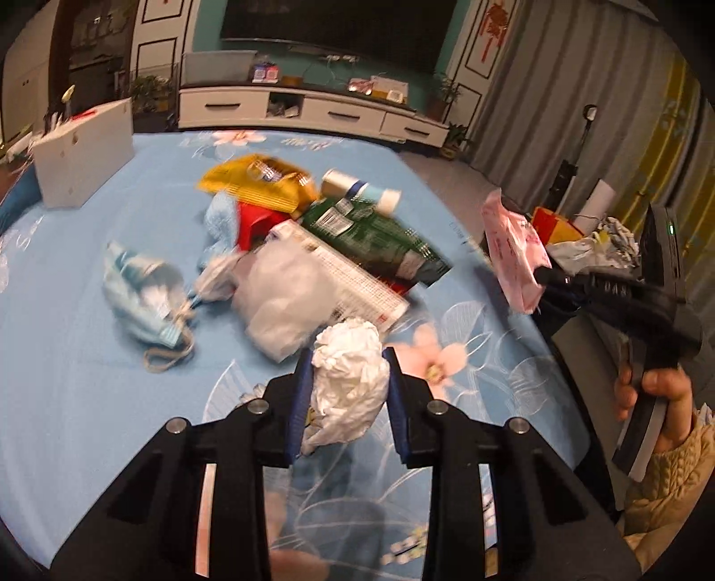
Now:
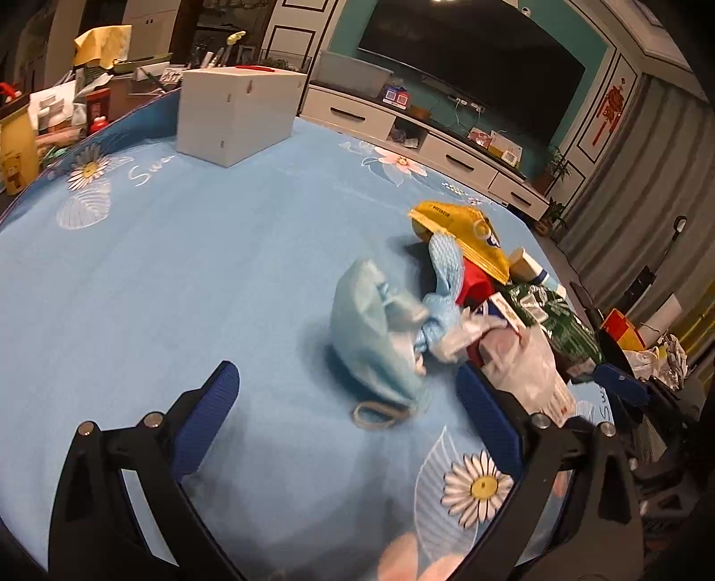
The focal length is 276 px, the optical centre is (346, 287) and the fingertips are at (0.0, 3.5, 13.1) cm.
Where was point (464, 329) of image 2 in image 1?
[211, 266]
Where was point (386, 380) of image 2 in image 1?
[140, 327]
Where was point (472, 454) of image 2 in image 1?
[267, 382]
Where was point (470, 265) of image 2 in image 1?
[252, 207]
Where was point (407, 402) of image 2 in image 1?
[158, 340]
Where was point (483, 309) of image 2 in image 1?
[267, 241]
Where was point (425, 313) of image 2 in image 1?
[158, 265]
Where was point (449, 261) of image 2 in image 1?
[218, 211]
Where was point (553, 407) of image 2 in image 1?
[367, 317]
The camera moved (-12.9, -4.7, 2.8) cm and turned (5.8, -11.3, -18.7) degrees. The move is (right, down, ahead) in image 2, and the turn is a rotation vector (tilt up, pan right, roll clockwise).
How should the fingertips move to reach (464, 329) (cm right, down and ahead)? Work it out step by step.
In image 1: (211, 266)
Lens distortion: too large to triangulate
Depth ≈ 16.3 cm
Right of the camera ≈ 7.5 cm
Down from the camera ≈ 2.7 cm
Offset = (right, down, depth) - fingertips = (7.5, 2.7, 16.3) - (0.0, 3.5, 13.1) = (7.5, -0.8, 3.2) cm
Between the fingers? no
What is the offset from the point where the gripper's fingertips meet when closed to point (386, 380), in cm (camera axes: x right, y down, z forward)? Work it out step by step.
In image 1: (140, 327)
Lens distortion: too large to triangulate
Depth ≈ 13.6 cm
Right of the camera ≈ 2.1 cm
Down from the camera ≈ 4.8 cm
Offset = (right, down, depth) - fingertips = (2.1, 4.8, 13.6) - (0.0, 3.5, 13.1) = (2.1, 1.3, 0.5) cm
Between the fingers? maybe
